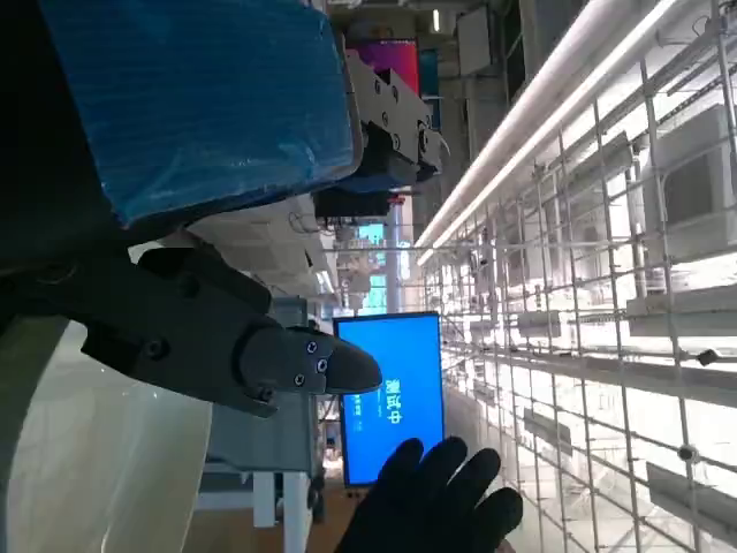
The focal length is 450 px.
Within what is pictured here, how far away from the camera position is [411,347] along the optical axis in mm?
1400

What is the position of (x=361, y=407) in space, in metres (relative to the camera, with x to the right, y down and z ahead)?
(-0.018, 0.388, 1.371)

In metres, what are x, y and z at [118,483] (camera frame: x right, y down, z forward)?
(-0.195, 0.160, 0.350)

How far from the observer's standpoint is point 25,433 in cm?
24.9

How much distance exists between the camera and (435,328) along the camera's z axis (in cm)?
141.3

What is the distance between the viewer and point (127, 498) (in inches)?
14.13

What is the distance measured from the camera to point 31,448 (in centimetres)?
25.3

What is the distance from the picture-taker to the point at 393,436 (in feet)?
4.522

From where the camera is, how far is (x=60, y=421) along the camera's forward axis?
0.279 meters

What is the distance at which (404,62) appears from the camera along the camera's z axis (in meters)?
1.869

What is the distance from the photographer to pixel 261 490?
47.85 inches

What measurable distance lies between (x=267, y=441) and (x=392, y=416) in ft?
1.348

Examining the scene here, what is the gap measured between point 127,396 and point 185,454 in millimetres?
83

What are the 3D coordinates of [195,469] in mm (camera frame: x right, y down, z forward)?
(-155, 171, 404)
